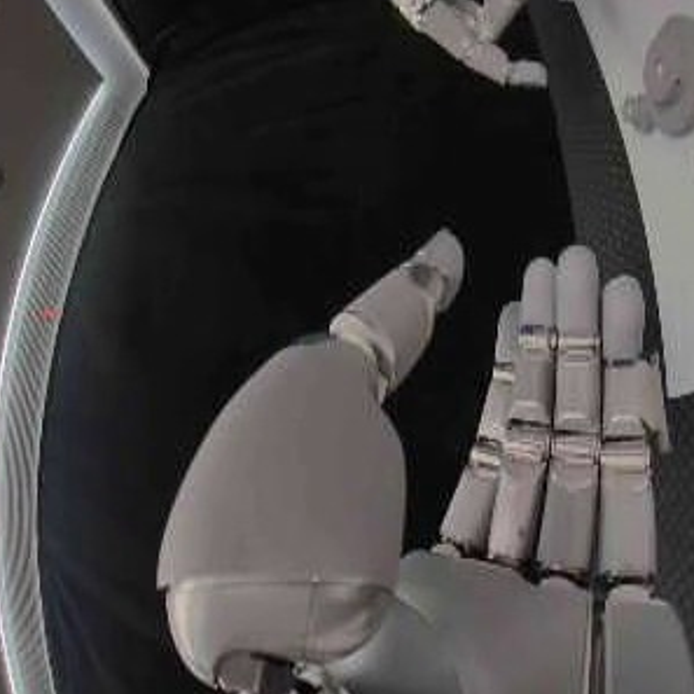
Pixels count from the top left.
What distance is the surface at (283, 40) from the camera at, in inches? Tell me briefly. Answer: From the lens, the surface at (283, 40) is about 41.9in away.
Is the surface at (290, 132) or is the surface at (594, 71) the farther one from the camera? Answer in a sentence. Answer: For the surface at (290, 132) versus the surface at (594, 71), the deeper object is the surface at (290, 132).
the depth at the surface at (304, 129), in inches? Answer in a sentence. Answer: From where the picture was taken, the surface at (304, 129) is about 33.9in away.
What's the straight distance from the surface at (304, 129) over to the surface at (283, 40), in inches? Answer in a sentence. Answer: A string stretched from the surface at (304, 129) to the surface at (283, 40) would measure 20.9in.
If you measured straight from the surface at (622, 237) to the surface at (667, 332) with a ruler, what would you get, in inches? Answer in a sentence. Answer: Measured in 3D, the distance from the surface at (622, 237) to the surface at (667, 332) is 3.4in.
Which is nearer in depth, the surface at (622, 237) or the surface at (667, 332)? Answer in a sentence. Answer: Comparing the surface at (622, 237) and the surface at (667, 332), the smaller distance from the camera belongs to the surface at (667, 332).
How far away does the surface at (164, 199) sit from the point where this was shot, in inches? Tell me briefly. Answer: The camera is separated from the surface at (164, 199) by 37.3in.
